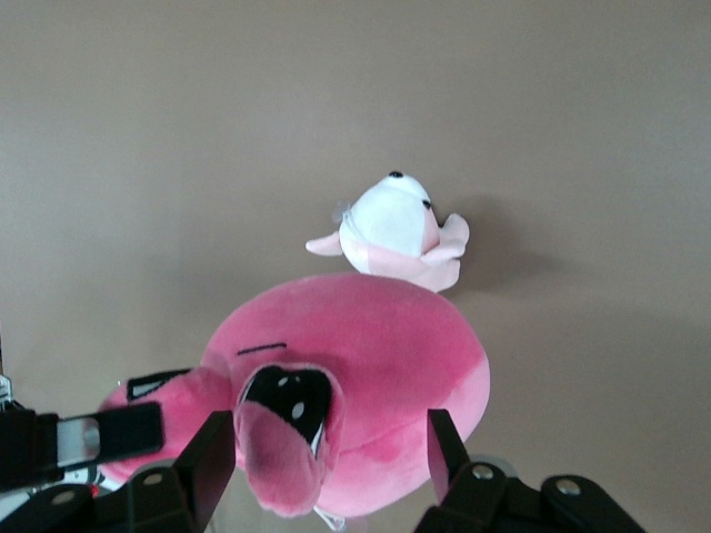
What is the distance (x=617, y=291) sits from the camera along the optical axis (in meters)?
0.47

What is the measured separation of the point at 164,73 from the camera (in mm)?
759

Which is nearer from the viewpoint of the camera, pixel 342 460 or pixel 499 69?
pixel 342 460

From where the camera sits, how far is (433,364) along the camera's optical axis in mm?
203

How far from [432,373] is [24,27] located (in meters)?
1.22

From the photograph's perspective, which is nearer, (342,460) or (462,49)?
(342,460)

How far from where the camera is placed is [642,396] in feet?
1.56

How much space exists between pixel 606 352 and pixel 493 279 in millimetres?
149

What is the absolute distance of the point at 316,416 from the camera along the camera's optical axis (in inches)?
6.57

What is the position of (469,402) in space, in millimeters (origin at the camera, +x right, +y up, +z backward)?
(56, -67, -215)

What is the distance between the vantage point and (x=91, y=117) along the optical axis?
0.88 m

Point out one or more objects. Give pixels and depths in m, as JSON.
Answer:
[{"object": "toy", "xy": [377, 355], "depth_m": 0.196}]

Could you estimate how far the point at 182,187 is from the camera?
779 mm

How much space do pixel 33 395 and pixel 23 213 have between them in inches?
20.67

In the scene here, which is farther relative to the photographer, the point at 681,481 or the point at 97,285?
the point at 97,285

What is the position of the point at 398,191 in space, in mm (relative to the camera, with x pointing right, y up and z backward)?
(40, 76, -427)

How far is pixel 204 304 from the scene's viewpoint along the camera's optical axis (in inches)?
31.54

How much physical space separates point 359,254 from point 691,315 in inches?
13.85
